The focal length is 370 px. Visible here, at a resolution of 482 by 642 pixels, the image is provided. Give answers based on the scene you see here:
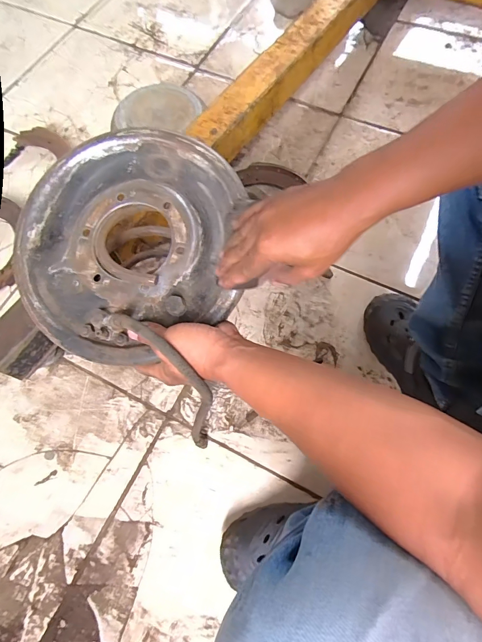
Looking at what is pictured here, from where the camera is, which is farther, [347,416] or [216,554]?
[216,554]

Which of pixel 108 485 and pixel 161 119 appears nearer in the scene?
pixel 108 485

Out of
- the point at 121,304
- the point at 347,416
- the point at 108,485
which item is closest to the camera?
the point at 347,416

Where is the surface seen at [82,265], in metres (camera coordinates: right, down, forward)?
(-0.179, -0.062, 0.412)

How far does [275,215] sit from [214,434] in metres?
0.423

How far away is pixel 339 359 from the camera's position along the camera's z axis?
660 mm

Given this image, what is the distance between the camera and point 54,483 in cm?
58.9

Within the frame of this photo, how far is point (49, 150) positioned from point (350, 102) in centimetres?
72.6

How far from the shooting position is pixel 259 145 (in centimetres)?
85.5

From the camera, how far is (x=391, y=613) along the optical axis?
168 mm

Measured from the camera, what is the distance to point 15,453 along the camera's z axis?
0.607 metres

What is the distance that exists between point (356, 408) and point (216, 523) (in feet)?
1.381

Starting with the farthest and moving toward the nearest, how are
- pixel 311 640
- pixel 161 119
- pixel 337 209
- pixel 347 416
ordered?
pixel 161 119
pixel 337 209
pixel 347 416
pixel 311 640

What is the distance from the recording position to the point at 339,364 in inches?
25.88

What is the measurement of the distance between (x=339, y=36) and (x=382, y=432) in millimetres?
908

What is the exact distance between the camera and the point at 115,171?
0.437m

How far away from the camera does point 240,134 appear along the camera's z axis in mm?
681

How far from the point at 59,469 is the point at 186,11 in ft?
3.970

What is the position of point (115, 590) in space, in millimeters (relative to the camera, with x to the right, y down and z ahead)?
(-185, 396, 538)

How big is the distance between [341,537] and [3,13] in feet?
4.741

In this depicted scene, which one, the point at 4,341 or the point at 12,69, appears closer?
the point at 4,341

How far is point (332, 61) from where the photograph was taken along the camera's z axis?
94.2 centimetres

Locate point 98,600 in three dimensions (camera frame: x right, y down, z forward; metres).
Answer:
(-0.207, 0.407, 0.533)
